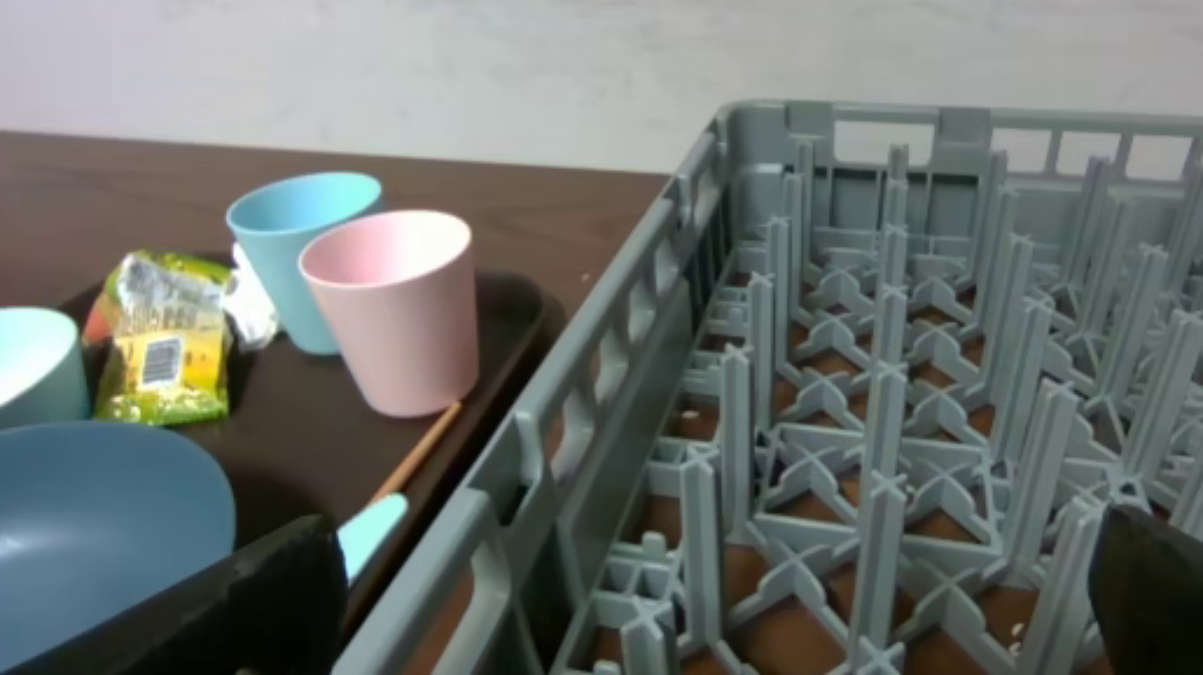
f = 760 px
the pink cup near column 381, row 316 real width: 6.6 cm.
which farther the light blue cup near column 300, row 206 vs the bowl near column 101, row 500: The light blue cup.
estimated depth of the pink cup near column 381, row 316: 33.2 cm.
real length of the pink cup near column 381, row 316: 10.1 cm.
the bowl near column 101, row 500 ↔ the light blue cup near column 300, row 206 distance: 18.0 cm.
